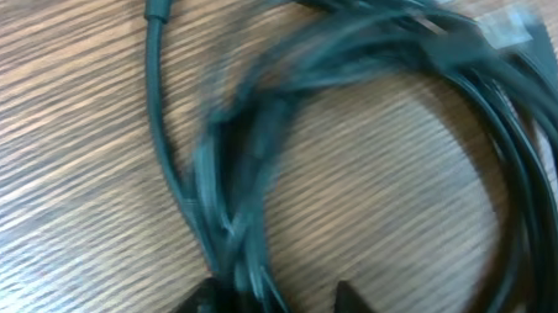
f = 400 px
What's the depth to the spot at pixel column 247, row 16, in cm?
12.0 cm from the camera.
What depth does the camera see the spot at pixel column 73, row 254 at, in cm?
About 10.0 cm from the camera.
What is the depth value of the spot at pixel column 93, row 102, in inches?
Close to 4.3 in.
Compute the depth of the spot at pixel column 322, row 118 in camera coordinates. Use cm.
It's about 11.8 cm away.
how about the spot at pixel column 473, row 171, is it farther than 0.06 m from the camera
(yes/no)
yes
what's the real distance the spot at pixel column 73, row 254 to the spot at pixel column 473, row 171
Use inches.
That's roughly 4.5 in.
